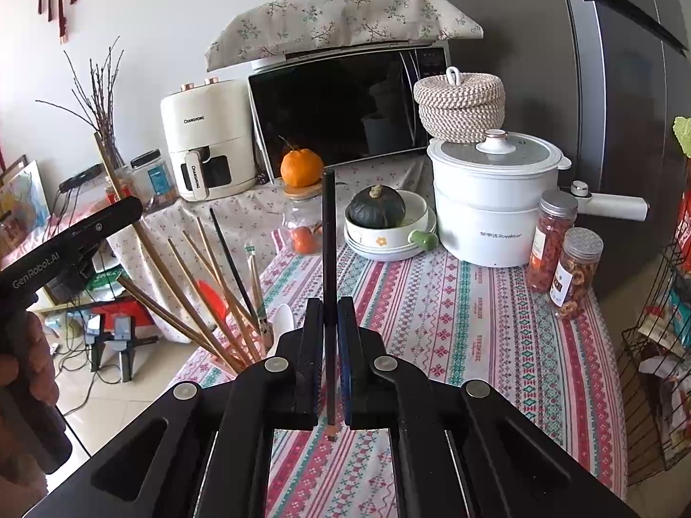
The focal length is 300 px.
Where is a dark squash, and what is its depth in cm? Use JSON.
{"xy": [376, 207], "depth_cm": 49.4}
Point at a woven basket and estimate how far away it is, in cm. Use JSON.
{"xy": [460, 104], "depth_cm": 39.7}
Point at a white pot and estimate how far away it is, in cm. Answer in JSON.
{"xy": [494, 200], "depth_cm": 36.7}
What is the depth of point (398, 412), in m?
0.060
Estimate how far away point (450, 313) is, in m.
0.383
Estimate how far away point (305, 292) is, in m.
0.485
